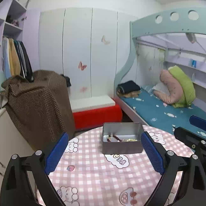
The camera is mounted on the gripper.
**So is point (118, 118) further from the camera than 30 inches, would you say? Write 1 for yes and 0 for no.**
1

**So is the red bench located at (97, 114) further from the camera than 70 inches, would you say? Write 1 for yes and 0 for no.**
0

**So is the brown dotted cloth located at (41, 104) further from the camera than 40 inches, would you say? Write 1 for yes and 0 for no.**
0

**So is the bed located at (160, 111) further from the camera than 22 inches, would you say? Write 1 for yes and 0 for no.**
1

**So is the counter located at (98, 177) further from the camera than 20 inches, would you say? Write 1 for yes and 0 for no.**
0

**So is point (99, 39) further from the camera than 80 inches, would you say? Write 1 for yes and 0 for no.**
0

